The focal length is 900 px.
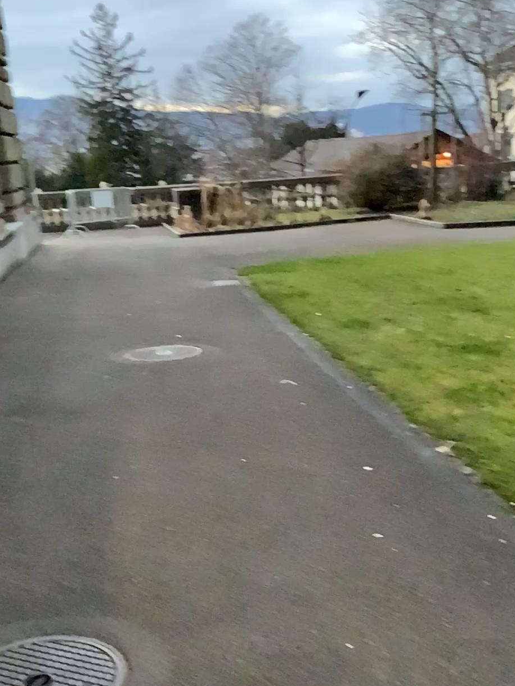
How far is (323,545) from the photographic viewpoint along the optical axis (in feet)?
11.6

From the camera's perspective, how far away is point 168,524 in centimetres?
383

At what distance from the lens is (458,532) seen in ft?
11.8

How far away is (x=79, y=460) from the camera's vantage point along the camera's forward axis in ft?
15.4

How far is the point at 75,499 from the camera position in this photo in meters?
4.16

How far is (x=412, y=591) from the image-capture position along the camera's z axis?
313 centimetres

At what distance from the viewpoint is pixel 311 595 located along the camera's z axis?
123 inches

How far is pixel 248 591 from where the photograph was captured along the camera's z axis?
3187 millimetres

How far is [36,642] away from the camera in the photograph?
9.51ft
